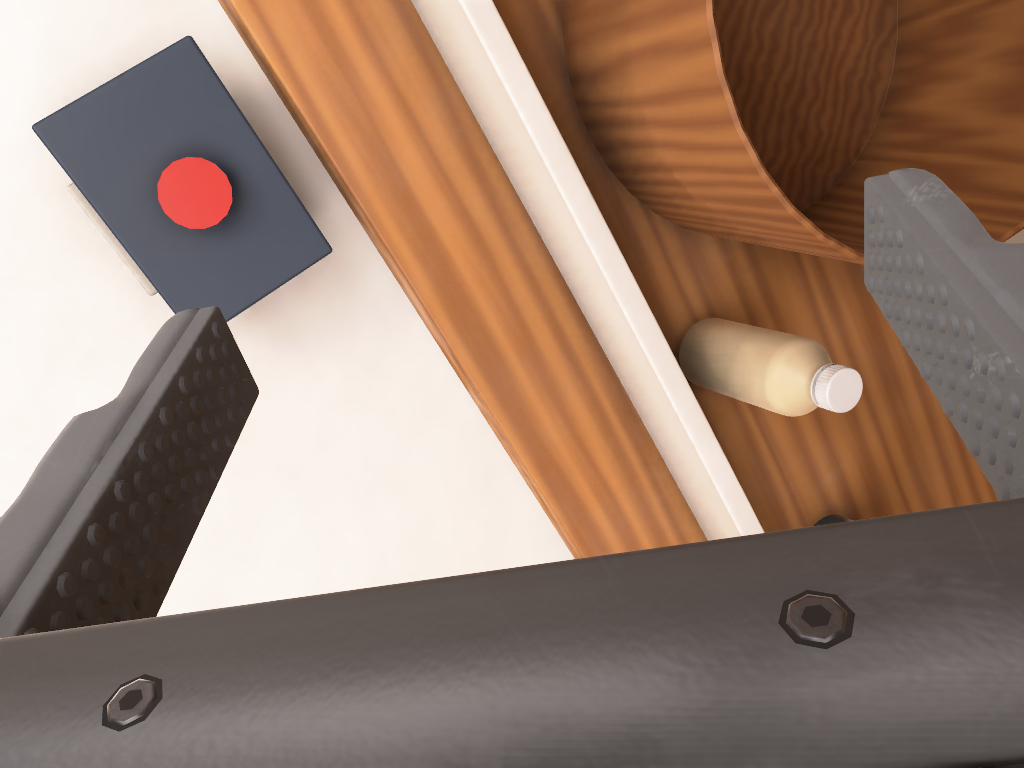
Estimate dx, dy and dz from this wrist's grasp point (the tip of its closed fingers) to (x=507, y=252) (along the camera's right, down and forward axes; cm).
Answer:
(-0.7, -6.4, 37.1)

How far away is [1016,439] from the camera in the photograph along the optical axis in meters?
0.096

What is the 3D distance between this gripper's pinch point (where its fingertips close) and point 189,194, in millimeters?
341

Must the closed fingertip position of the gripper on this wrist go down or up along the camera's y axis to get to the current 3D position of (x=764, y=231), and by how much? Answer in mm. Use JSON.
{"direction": "up", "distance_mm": 63}

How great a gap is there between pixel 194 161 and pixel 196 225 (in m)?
0.032

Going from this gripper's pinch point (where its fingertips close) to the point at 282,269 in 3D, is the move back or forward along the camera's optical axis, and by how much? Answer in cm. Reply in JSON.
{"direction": "forward", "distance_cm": 32.6}

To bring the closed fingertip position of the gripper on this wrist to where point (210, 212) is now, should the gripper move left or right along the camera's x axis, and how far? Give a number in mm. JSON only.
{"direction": "left", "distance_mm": 158}

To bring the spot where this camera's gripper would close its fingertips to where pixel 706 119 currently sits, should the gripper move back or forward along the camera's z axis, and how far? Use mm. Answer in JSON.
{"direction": "forward", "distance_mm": 246}

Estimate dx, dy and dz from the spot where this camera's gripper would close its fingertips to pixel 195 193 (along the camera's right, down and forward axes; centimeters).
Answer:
(-16.4, -8.1, 28.7)

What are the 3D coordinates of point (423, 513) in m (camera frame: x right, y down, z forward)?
(-0.065, 0.095, 0.634)

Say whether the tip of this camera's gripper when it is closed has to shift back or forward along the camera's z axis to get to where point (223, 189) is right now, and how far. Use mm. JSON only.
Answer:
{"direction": "forward", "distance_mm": 292}

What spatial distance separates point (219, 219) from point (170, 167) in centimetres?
3.4

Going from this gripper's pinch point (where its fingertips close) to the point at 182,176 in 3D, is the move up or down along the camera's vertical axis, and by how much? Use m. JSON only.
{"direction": "up", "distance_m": 0.088}

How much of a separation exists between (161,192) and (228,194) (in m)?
0.032

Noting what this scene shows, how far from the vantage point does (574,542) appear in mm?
584

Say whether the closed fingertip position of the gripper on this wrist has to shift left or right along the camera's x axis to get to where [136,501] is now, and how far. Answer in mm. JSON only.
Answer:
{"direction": "left", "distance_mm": 57}

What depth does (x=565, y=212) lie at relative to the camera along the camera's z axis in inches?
18.69

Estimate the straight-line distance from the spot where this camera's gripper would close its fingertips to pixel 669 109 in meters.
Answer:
0.304

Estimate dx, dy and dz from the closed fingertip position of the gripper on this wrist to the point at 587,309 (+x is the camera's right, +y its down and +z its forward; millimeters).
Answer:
(43, -31, 388)

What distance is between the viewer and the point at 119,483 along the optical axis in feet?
0.385
